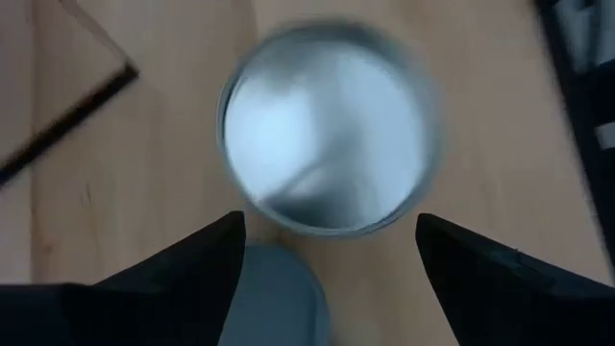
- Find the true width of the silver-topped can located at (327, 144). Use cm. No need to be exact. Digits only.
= 7
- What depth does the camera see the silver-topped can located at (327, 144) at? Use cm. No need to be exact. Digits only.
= 10
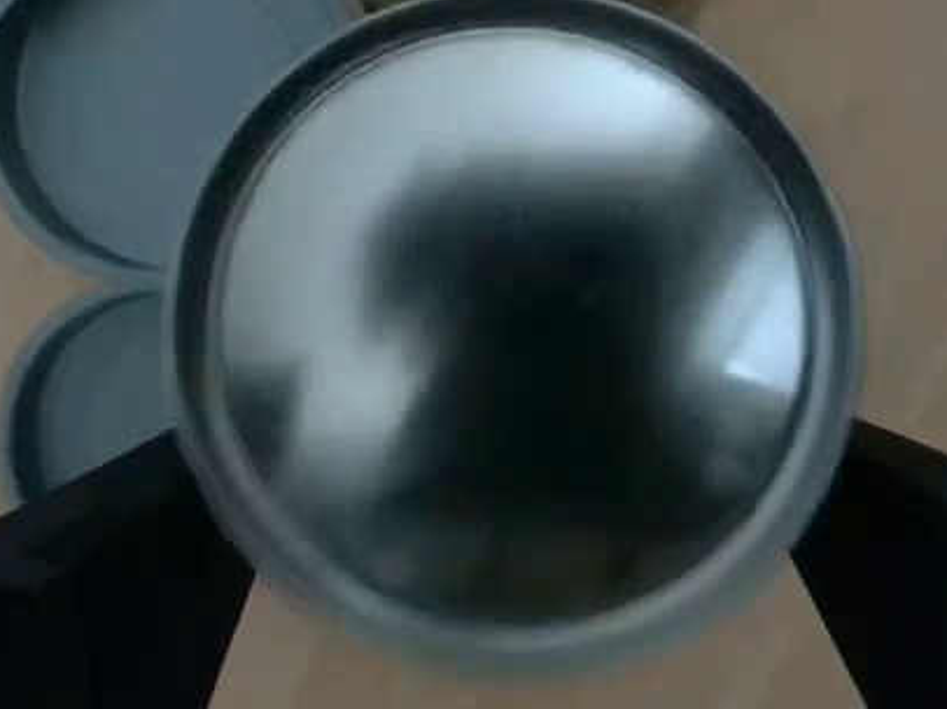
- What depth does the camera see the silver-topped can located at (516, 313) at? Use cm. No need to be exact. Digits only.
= 8
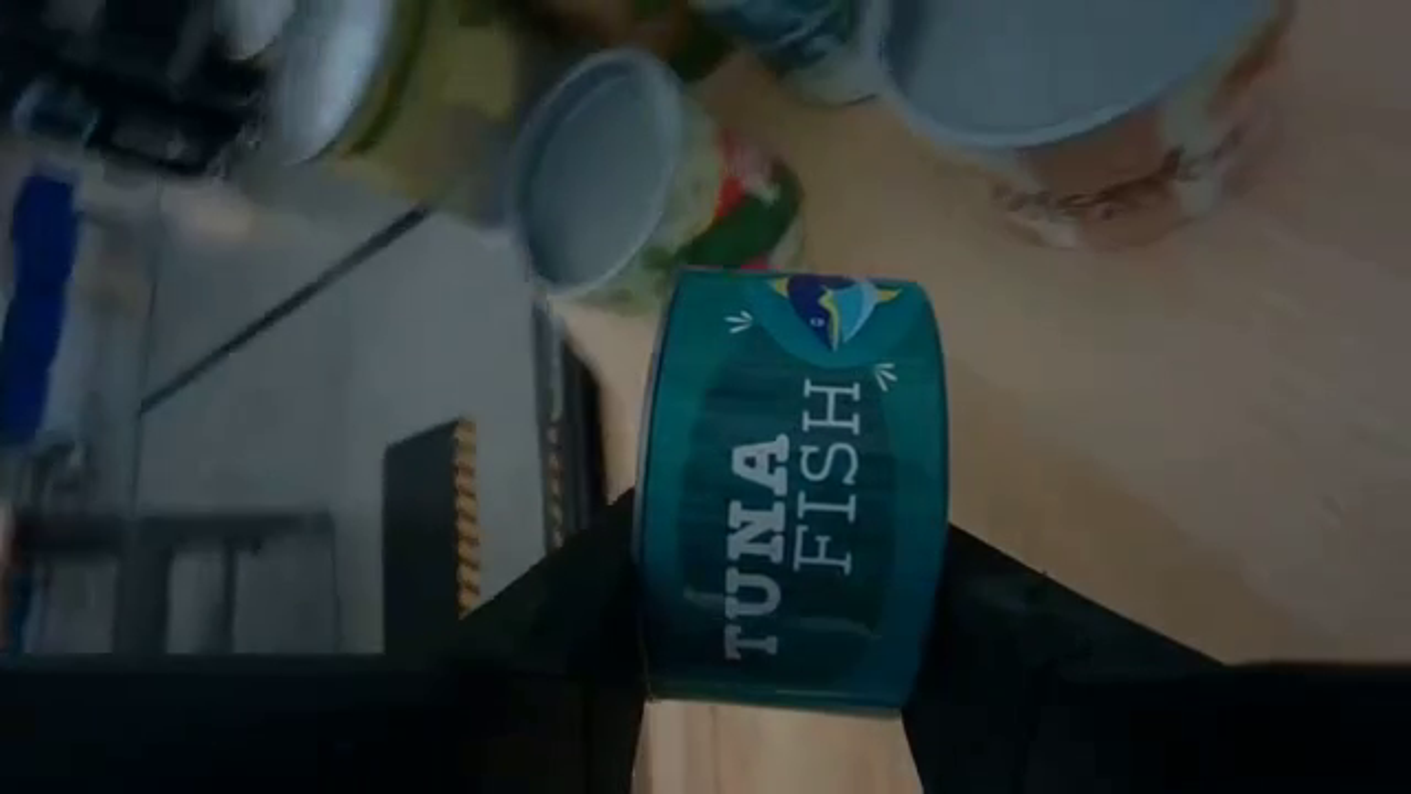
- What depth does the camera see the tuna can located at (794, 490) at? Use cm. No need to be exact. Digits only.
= 8
